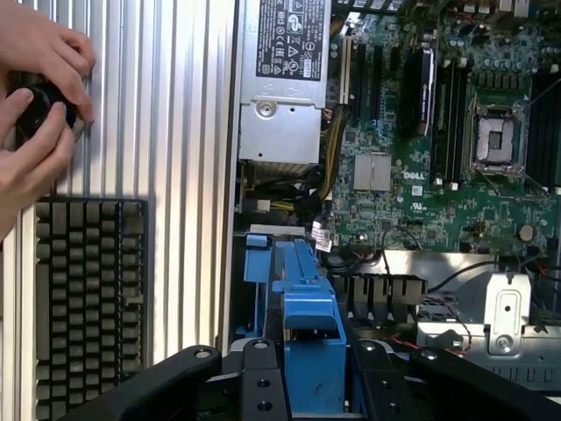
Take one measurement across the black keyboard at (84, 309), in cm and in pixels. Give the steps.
Physical size ~ 12.1 cm
Endpoints: (36, 309), (143, 309)
Size in pixels = 143 - 36 = 107 px
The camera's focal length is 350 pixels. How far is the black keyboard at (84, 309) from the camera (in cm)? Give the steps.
Distance = focal length * physical size / size in pixels = 350 * 12.1 / 107 = 39.6 cm
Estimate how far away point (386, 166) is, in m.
0.416
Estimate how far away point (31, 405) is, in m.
0.434
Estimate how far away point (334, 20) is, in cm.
34.8
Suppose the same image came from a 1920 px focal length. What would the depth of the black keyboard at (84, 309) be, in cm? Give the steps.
Distance = focal length * physical size / size in pixels = 1920 * 12.1 / 107 = 217.1 cm
